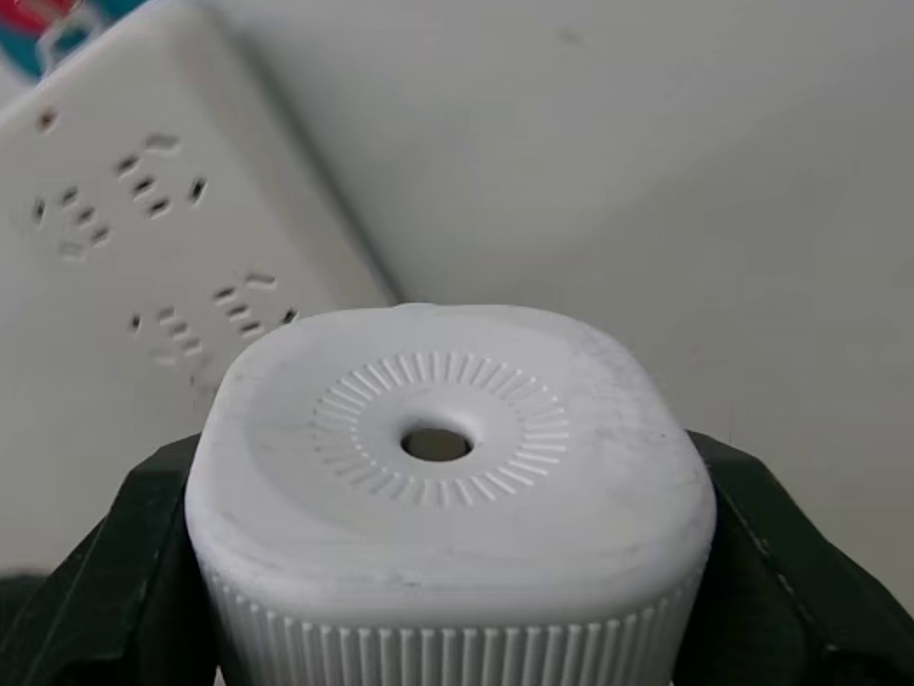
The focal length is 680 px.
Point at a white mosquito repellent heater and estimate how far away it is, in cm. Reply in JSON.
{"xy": [451, 504], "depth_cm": 6.8}
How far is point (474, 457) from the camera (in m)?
0.077
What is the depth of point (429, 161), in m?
0.182
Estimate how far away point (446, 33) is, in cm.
16.0
